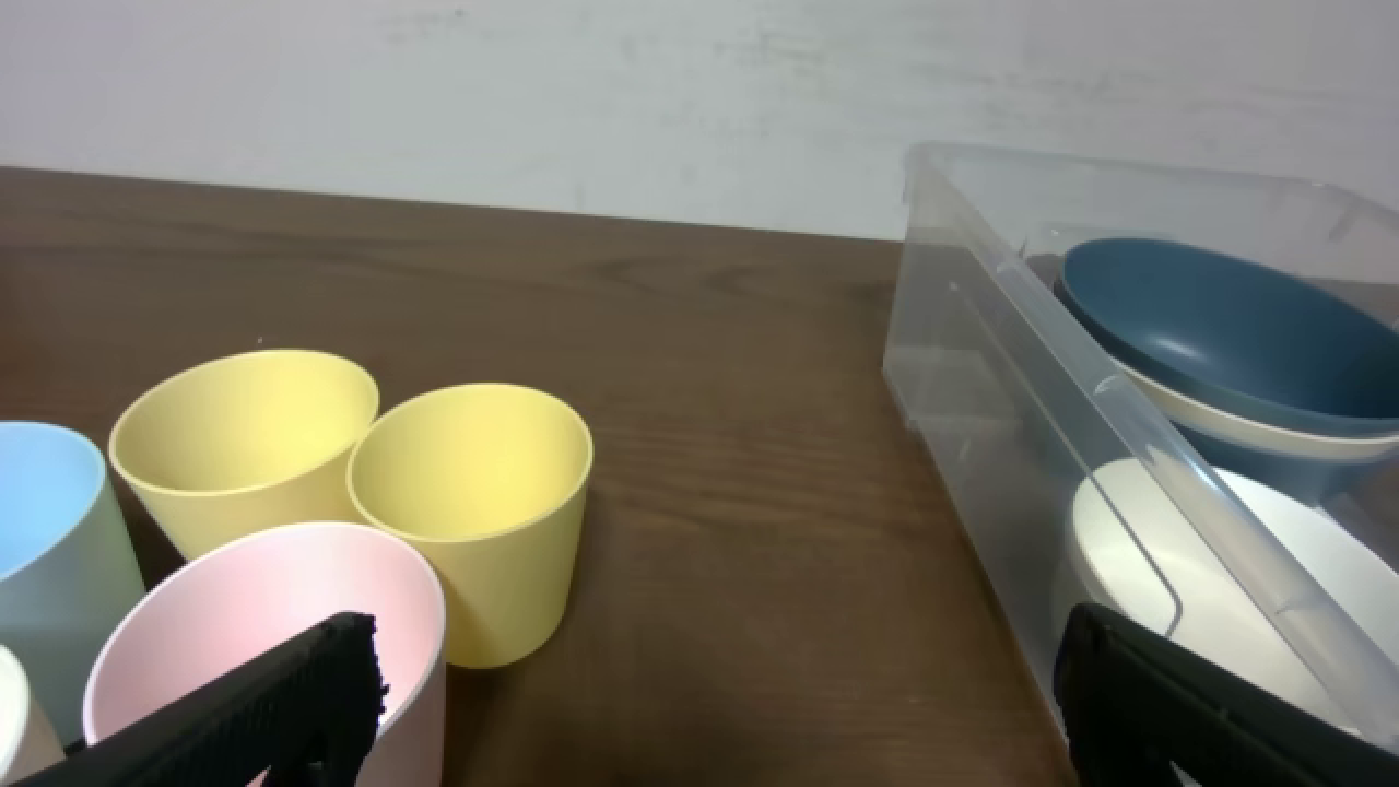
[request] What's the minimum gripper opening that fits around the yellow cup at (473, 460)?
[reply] 6.3 centimetres.
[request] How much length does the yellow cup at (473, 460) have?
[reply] 9.5 centimetres.
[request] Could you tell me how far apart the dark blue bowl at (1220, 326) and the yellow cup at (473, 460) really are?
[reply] 41.3 centimetres.
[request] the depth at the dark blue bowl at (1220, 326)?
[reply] 40.5 centimetres.
